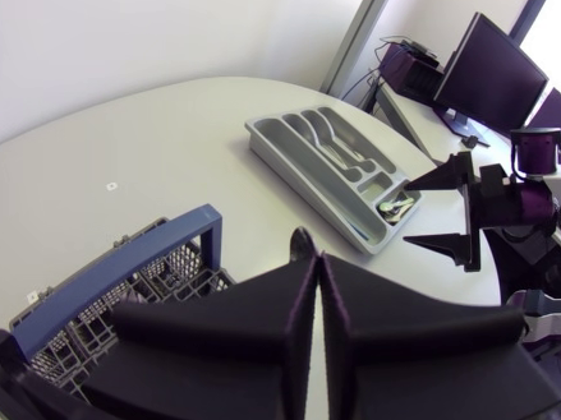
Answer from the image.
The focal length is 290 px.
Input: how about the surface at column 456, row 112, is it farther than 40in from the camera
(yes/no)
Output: yes
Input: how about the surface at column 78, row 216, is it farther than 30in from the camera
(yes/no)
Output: no
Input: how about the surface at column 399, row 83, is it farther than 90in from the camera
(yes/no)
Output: no
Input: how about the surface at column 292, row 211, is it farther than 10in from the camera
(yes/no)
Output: yes
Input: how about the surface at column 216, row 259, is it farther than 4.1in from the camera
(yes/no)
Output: yes
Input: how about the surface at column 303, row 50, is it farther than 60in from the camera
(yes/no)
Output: no
